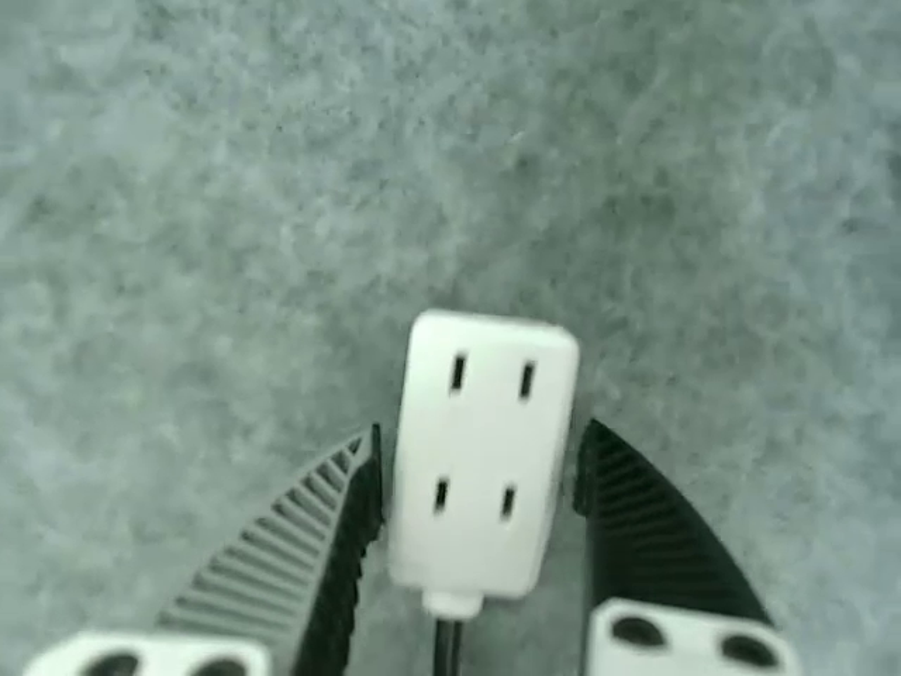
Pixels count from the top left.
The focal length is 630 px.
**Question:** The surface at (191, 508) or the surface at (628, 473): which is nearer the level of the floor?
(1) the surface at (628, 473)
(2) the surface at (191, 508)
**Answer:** 2

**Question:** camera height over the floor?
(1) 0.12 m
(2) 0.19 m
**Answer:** 1

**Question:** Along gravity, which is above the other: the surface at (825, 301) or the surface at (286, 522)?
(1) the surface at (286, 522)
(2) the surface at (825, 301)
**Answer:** 1

